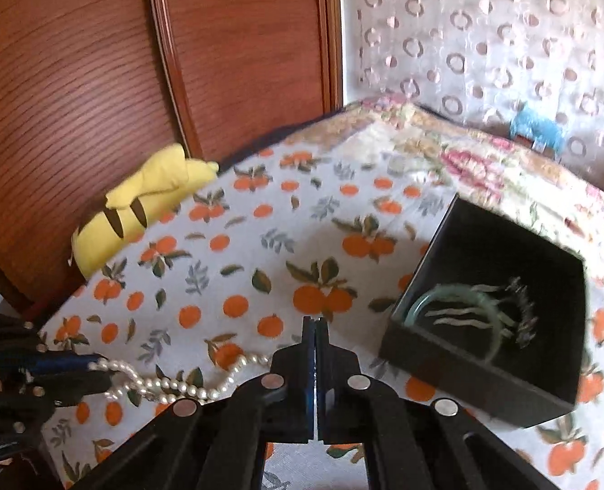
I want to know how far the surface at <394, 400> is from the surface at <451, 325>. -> Approximately 5.3 inches.
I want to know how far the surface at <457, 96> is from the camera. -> It's roughly 59.1 inches from the lens.
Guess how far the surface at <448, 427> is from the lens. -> The depth is 2.0 inches.
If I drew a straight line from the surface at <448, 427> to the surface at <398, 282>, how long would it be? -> It's about 6.6 inches.
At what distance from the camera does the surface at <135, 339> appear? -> 7.8 inches from the camera.
